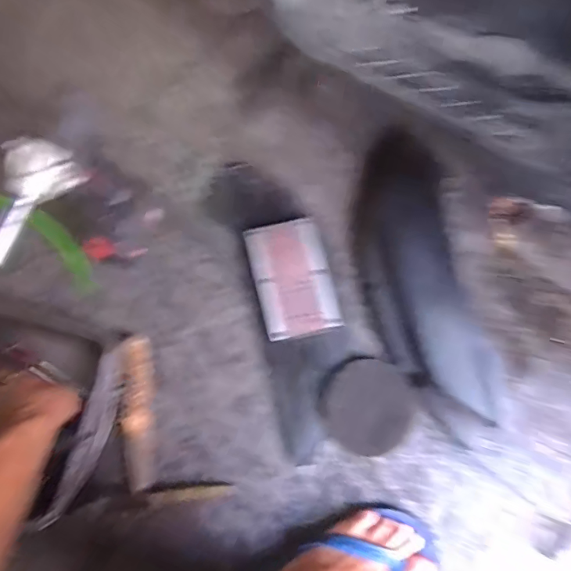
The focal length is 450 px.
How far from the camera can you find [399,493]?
0.579 m

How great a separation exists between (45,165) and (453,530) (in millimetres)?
632

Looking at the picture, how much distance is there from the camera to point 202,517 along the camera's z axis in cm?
56.7

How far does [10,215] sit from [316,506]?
1.585 feet

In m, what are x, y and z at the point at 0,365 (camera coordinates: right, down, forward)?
(-0.368, 0.104, 0.601)

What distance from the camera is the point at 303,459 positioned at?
594 millimetres

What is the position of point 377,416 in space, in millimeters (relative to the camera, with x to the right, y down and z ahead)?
(126, 179, 599)

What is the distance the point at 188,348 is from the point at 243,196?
0.783 feet

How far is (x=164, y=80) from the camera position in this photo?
2.647 ft

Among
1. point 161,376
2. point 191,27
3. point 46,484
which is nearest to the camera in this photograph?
point 46,484

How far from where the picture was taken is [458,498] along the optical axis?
0.574 meters

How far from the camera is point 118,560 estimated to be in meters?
0.551

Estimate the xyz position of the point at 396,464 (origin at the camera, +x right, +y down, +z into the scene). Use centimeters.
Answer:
(15.0, 24.3, 58.9)

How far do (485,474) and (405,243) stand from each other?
33.2cm

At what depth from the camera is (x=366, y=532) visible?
1.765ft

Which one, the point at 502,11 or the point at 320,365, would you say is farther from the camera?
the point at 320,365

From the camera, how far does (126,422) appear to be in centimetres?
58.7

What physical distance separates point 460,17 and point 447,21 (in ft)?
0.043

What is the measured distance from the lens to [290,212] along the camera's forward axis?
0.699 meters

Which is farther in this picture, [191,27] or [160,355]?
[191,27]

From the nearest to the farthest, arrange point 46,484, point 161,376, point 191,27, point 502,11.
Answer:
point 502,11, point 46,484, point 161,376, point 191,27

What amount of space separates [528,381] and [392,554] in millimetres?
298

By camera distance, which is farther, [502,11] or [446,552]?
[446,552]
